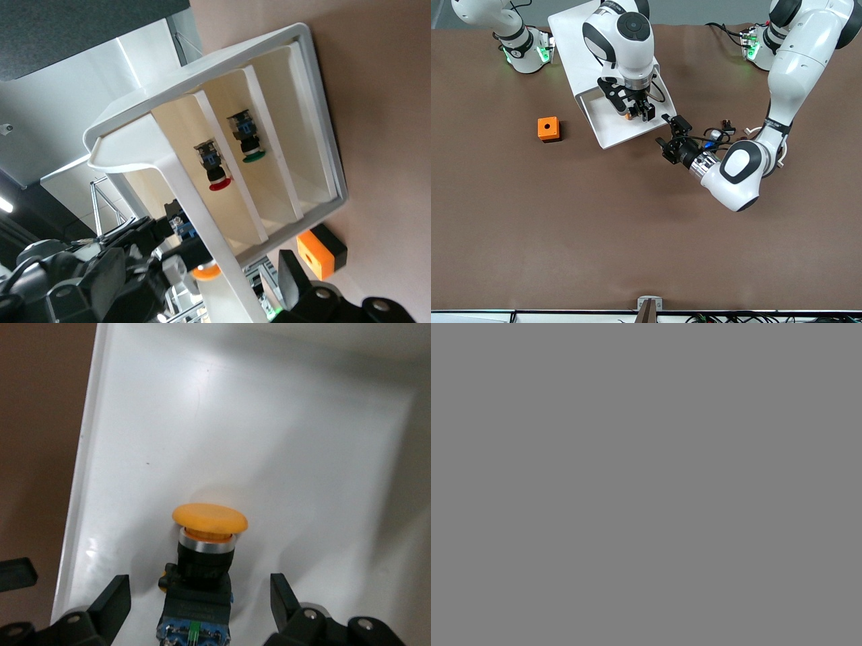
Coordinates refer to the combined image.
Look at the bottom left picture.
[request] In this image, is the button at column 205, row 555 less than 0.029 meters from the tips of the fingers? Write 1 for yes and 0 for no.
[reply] 1
